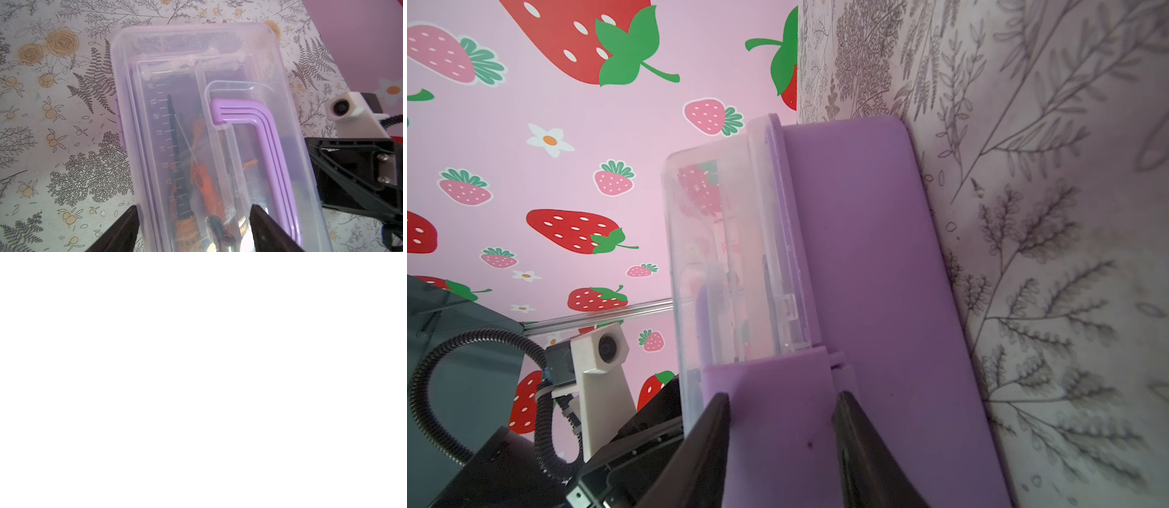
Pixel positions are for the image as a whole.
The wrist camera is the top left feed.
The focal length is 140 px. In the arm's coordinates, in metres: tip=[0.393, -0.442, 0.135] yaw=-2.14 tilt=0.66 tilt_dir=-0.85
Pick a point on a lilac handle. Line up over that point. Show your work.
Lilac handle: at (261, 135)
Spot straight below the gripper: (176, 181)
Offset right in the picture ~ 0.054 m
Offset up in the picture ~ 0.050 m
Picture right, in the arm's axes = (cos(yaw), sin(yaw)) = (cos(-2.14), sin(-2.14)) = (-0.539, -0.842)
Picture up, in the arm's axes = (-sin(yaw), cos(yaw)) = (0.842, -0.539)
Move = offset right * picture right + offset up * picture up = 0.054 * (-0.539, -0.842) + 0.050 * (0.842, -0.539) = (0.013, -0.072) m
Goal = tip + move = (0.393, -0.442) + (0.013, -0.072) = (0.406, -0.514) m
Length of the move = sqrt(0.013**2 + (-0.072)**2) = 0.073 m
Lined up to begin with (within 0.02 m)? 0.073 >= 0.02, so no
